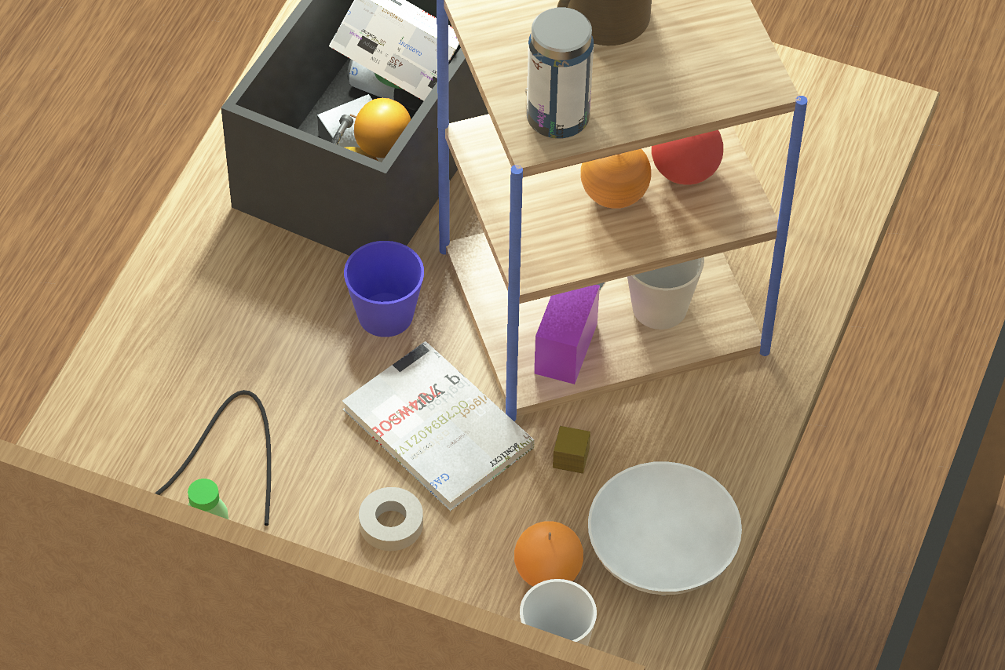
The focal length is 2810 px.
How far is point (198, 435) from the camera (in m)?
2.96
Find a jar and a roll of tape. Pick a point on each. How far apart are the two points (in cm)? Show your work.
Jar: pixel (560, 73), depth ≈ 258.9 cm
Roll of tape: pixel (394, 533), depth ≈ 287.1 cm
Offset across the image ≈ 47.3 cm
Depth offset = 287.1 - 258.9 = 28.2 cm
Straight-line distance = √(offset across the image² + depth offset²) = √(47.3² + 28.2²) = 55.1 cm
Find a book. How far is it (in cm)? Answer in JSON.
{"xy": [438, 425], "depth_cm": 295.4}
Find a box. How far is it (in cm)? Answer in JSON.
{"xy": [393, 42], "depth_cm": 305.4}
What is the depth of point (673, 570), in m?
2.87
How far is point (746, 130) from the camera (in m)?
3.22
